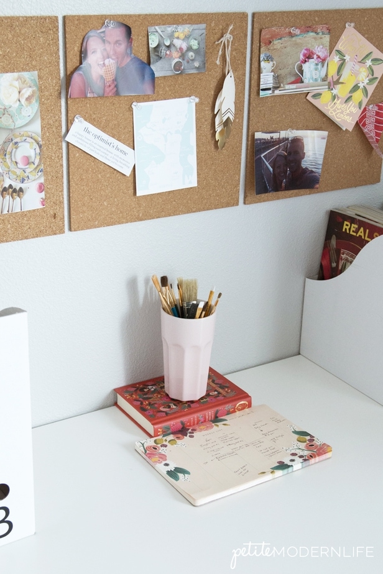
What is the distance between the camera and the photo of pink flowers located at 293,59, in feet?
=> It's 5.5 ft away.
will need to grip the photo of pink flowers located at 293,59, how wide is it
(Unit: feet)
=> 0.4 ft wide.
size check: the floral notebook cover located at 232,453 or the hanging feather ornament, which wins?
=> The floral notebook cover, in real size.
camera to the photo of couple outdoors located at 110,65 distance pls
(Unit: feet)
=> 4.9 ft or so.
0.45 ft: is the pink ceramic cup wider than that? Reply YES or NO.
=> NO
